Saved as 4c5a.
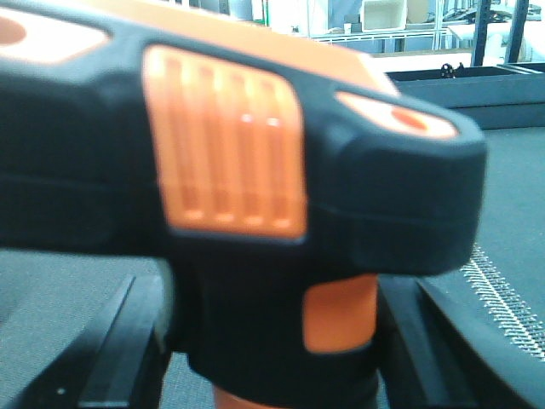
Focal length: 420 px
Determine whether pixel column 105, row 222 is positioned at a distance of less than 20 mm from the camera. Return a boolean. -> false
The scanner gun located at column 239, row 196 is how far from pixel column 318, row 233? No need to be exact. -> approximately 12 mm
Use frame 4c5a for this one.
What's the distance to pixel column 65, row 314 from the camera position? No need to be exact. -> approximately 317 mm
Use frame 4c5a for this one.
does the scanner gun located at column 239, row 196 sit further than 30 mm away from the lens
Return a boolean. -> true
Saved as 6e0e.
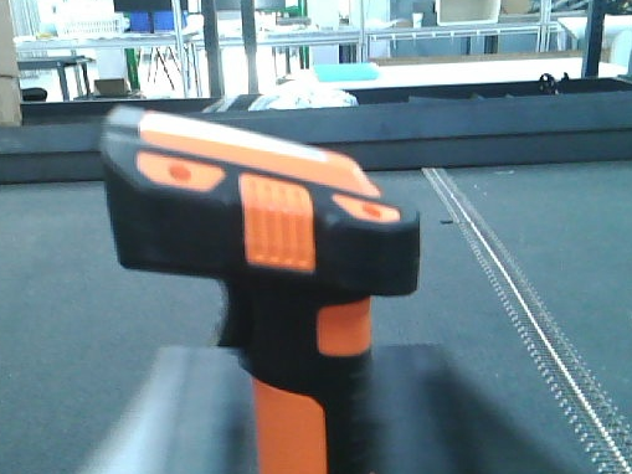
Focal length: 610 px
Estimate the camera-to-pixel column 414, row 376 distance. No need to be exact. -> approximately 102 mm
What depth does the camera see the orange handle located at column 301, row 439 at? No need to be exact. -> approximately 179 mm
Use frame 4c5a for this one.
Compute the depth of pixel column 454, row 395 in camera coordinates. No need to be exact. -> approximately 70 mm
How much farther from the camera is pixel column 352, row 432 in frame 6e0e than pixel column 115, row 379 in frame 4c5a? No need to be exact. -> 160 mm
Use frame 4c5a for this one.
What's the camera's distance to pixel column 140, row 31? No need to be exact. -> approximately 56 mm
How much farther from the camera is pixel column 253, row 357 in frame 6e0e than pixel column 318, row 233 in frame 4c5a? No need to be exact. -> 157 mm
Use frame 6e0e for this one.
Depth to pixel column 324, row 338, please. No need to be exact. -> approximately 210 mm
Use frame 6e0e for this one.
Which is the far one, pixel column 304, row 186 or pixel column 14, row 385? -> pixel column 14, row 385
